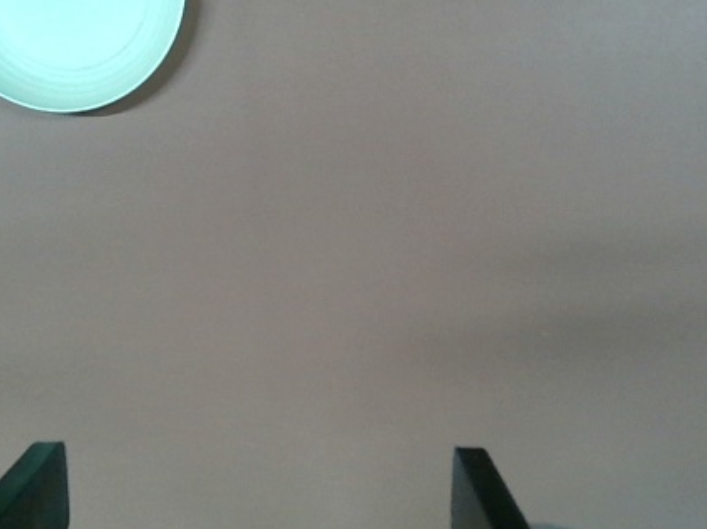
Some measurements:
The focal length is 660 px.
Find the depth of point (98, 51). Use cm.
56.2 cm.
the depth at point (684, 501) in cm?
70.6 cm.
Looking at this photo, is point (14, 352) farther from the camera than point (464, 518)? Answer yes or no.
Yes.
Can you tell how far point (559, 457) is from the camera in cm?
68.7 cm.
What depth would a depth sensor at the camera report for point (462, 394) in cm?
66.6 cm.
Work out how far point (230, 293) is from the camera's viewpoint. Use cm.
62.9 cm.
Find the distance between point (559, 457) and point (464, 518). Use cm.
59.3 cm.
